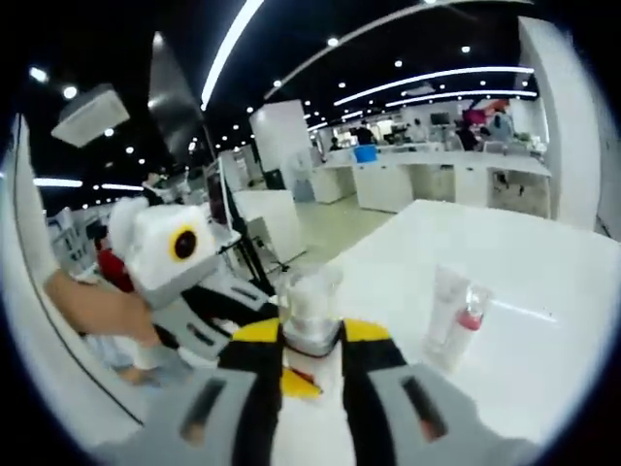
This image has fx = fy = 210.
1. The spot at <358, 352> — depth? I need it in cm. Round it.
8
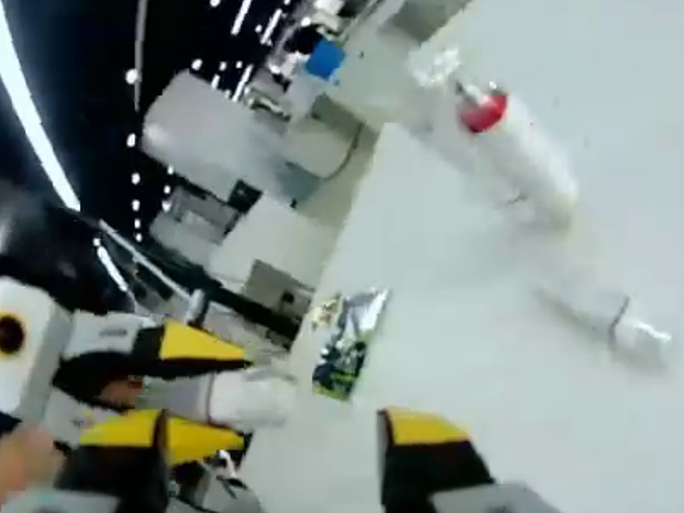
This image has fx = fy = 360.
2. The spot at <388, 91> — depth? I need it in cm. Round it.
25
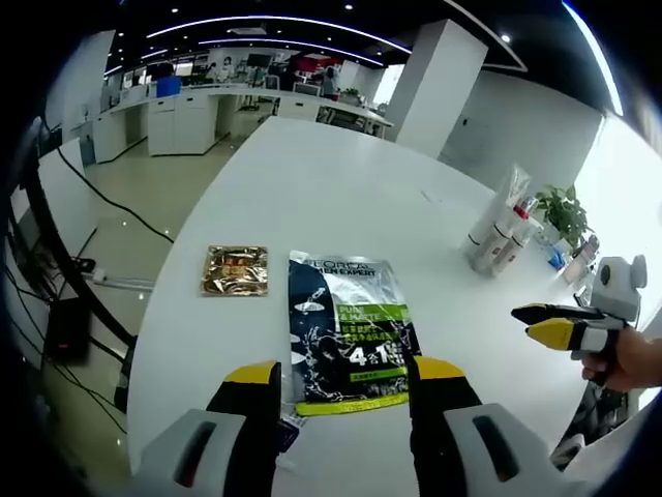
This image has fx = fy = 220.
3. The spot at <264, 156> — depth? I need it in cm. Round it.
39
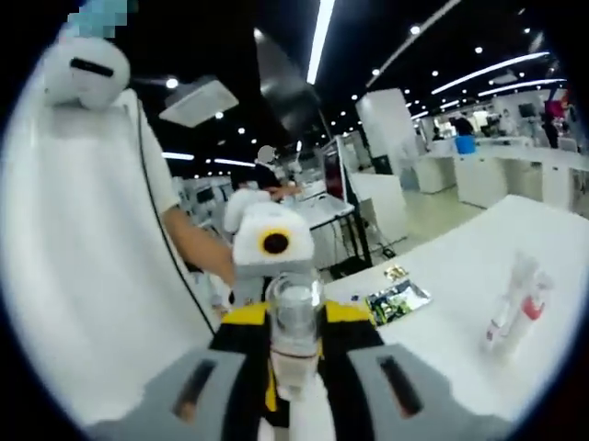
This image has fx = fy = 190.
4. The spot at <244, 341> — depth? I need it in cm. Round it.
7
